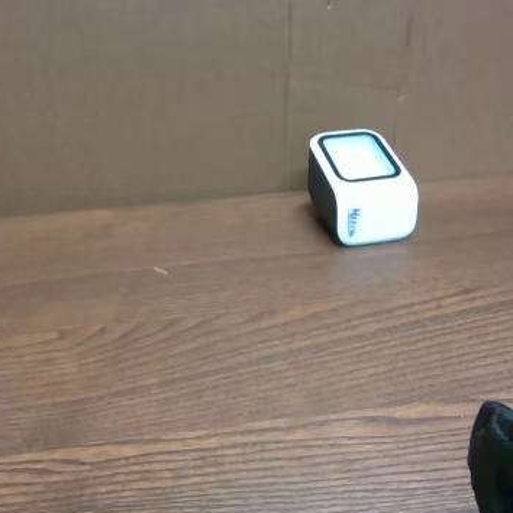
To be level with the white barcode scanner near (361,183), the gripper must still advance 395mm.
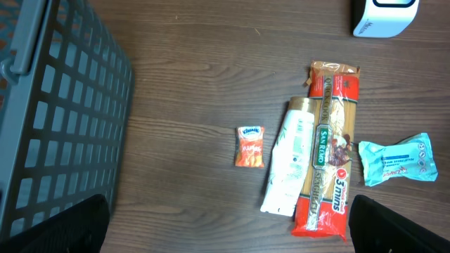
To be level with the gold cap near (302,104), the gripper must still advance 305mm.
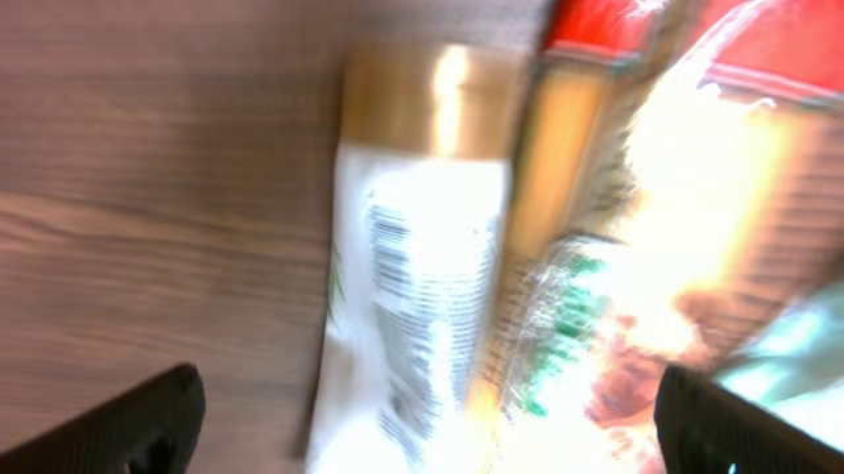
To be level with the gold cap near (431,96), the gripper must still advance 35mm.
